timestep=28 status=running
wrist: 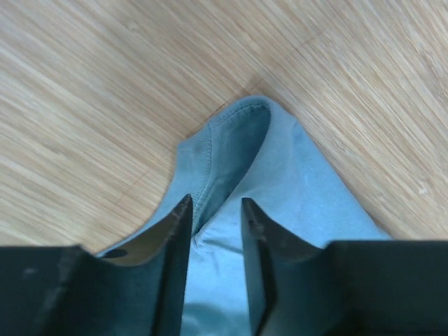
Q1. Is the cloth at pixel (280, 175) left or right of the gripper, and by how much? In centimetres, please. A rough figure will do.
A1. right: 4

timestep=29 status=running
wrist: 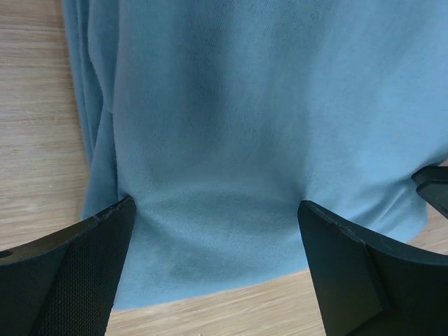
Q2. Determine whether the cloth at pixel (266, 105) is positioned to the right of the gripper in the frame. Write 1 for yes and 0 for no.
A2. 1

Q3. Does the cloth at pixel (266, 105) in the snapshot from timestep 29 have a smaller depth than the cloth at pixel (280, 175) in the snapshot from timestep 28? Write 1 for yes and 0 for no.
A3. 1

